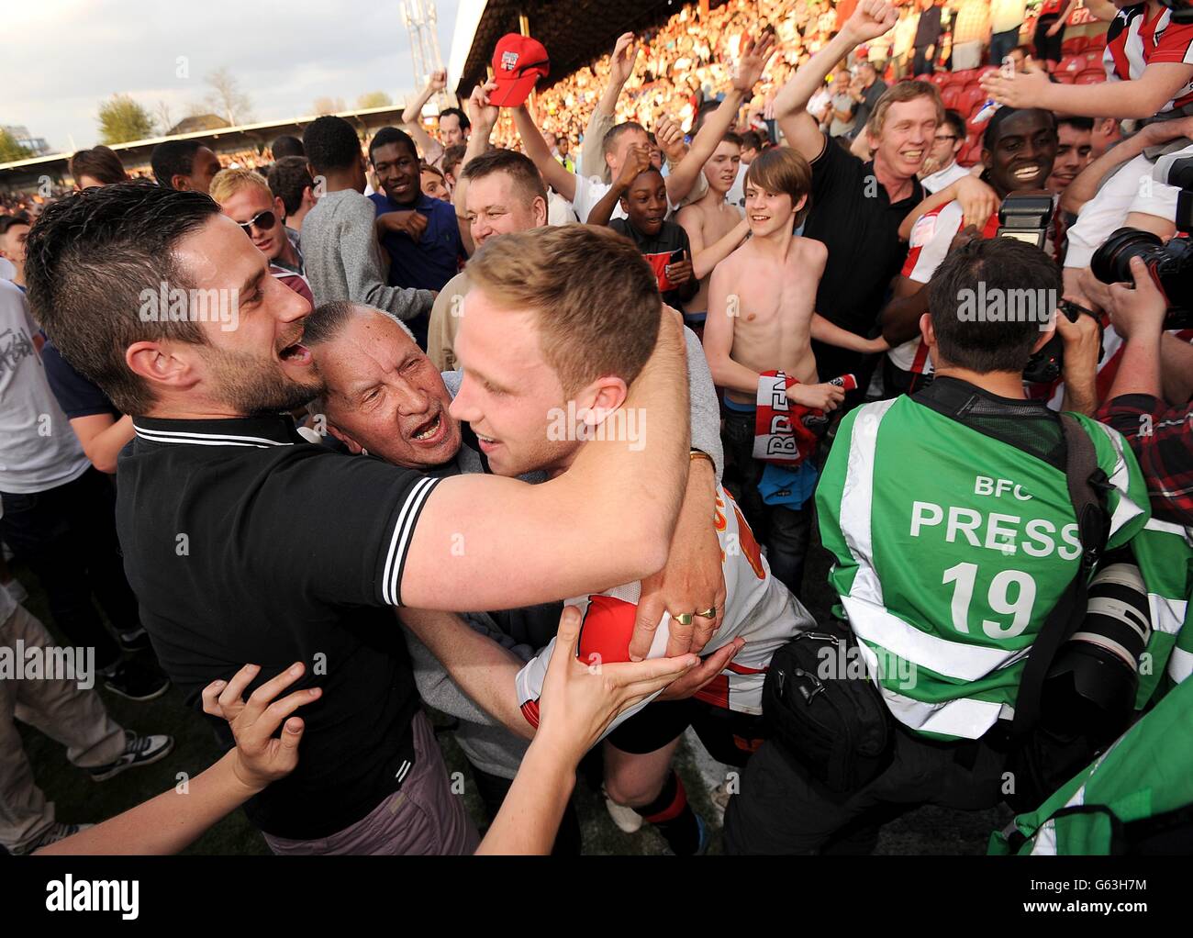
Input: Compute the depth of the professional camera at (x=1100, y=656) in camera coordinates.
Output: 98.9 centimeters
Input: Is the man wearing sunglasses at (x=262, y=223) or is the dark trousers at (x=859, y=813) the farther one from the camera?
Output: the man wearing sunglasses
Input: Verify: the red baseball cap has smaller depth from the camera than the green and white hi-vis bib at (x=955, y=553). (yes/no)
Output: no
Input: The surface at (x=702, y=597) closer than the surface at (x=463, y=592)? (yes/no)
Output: no
